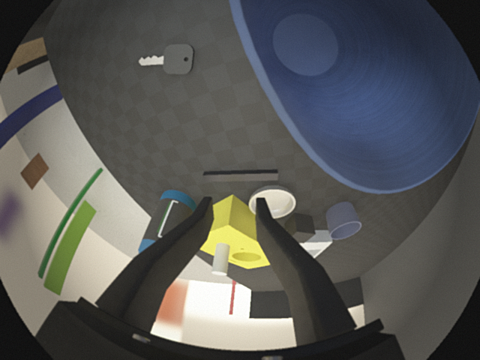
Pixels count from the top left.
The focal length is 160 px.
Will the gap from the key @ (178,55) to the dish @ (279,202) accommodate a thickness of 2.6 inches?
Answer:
yes
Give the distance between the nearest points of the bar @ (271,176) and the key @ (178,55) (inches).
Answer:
4.2
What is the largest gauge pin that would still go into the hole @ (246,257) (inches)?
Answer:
1.9
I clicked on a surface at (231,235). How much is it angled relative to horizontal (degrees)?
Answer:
0
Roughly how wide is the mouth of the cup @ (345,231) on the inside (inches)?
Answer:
1.9
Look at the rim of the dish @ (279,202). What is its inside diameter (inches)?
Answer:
2.1
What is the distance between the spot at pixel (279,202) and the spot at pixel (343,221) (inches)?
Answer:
3.7
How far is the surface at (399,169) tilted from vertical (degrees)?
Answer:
0
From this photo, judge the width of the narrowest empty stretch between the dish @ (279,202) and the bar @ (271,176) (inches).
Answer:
0.3
